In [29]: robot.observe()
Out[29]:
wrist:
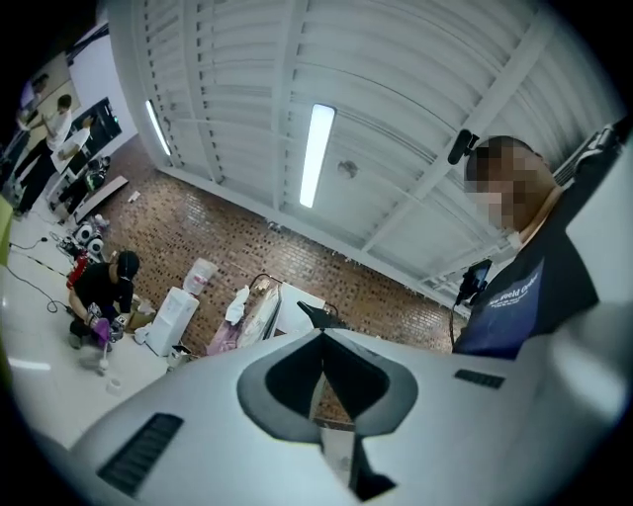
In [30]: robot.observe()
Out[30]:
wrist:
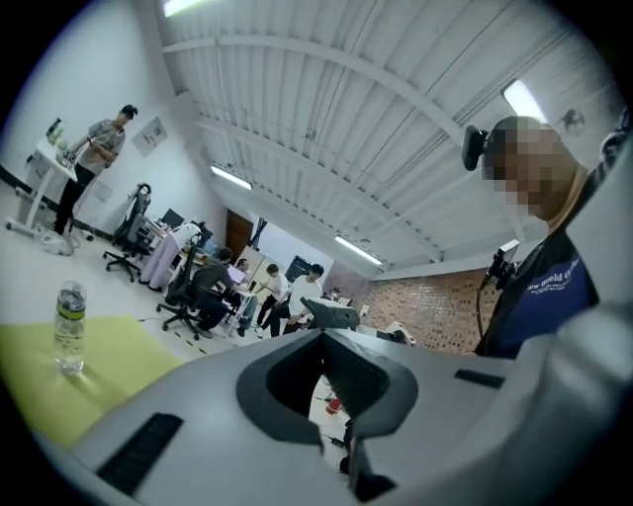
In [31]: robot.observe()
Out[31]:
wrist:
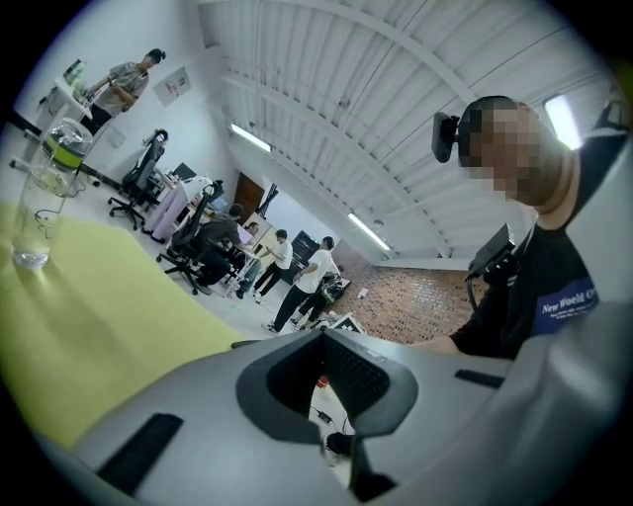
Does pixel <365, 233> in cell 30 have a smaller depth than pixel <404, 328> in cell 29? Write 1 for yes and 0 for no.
0

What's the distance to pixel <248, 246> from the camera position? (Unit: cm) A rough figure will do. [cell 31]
217

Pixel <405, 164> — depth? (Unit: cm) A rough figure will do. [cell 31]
173

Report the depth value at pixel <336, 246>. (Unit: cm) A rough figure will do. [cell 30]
419

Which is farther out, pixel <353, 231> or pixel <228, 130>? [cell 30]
pixel <353, 231>

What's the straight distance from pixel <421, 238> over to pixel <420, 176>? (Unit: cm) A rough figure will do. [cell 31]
148

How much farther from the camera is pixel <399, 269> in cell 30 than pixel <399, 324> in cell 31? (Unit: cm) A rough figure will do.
116

